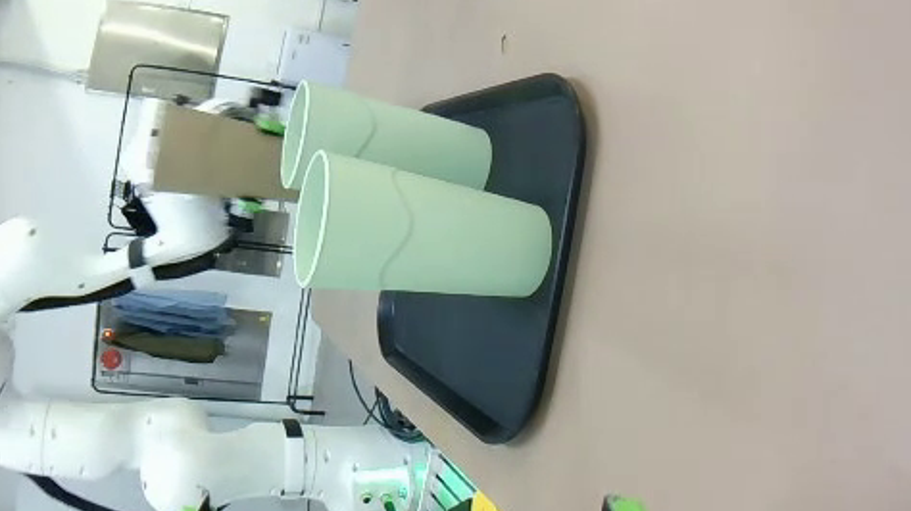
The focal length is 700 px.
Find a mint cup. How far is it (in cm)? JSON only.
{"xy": [335, 121], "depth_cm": 48.9}
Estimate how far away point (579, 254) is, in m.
0.427
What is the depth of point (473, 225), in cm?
42.9
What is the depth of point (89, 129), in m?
3.901
